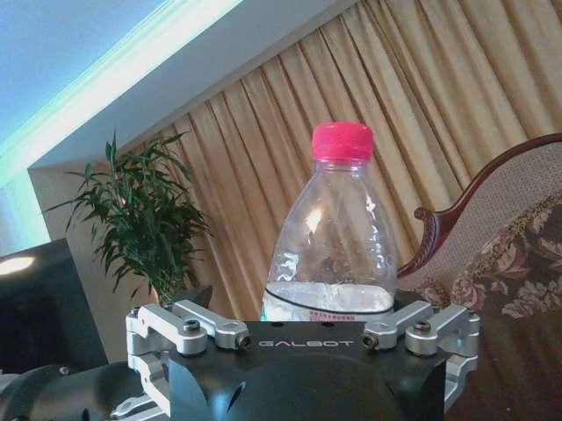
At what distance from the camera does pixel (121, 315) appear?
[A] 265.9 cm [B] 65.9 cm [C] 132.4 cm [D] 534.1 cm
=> [A]
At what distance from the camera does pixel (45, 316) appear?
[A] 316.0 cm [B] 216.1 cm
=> [B]
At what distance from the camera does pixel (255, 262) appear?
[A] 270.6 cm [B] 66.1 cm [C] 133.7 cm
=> [A]
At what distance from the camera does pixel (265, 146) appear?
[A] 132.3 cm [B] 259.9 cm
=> [B]
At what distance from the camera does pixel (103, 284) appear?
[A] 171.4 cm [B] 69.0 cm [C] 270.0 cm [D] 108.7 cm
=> [C]
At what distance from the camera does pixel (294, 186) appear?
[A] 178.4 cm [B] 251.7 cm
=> [B]
